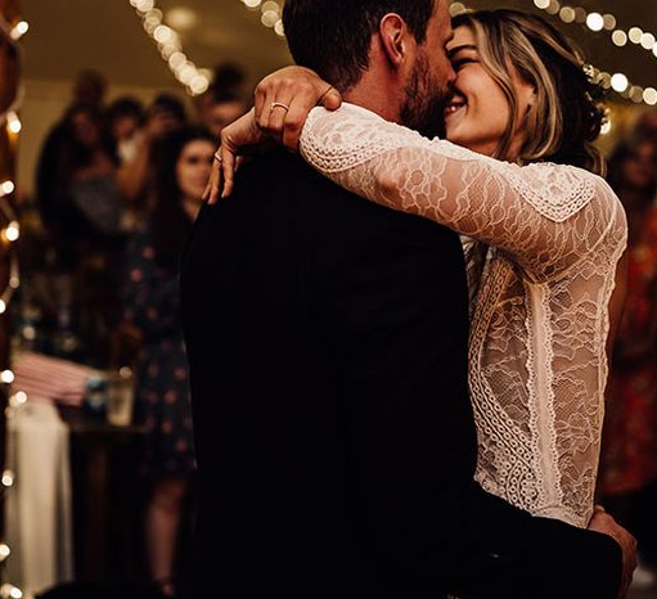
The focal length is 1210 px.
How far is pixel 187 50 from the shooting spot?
858 centimetres

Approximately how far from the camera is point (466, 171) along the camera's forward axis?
1.35 m

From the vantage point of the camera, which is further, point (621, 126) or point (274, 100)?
point (621, 126)

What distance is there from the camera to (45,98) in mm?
9177

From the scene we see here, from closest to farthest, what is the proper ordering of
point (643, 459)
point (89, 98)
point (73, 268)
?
point (643, 459) → point (73, 268) → point (89, 98)

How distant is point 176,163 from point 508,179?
2.43 metres

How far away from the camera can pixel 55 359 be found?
414 cm

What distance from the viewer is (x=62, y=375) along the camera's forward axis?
3.79 meters

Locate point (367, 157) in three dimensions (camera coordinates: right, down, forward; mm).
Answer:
(42, -156, 1331)

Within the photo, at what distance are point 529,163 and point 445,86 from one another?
0.15m

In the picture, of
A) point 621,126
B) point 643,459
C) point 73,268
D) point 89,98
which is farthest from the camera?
point 621,126

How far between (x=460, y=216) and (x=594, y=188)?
0.23 m

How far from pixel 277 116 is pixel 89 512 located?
236 centimetres

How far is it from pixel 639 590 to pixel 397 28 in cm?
373

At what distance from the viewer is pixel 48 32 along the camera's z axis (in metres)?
8.27

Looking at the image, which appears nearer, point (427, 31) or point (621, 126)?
point (427, 31)

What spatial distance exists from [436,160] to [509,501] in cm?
44

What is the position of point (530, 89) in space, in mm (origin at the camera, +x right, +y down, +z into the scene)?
(271, -282, 1623)

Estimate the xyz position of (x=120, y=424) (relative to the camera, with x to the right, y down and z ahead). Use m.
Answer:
(-0.61, 0.37, 3.55)

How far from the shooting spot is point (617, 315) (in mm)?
1629

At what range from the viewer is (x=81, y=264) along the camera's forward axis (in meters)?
5.08

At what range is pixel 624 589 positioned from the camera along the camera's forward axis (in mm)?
1448
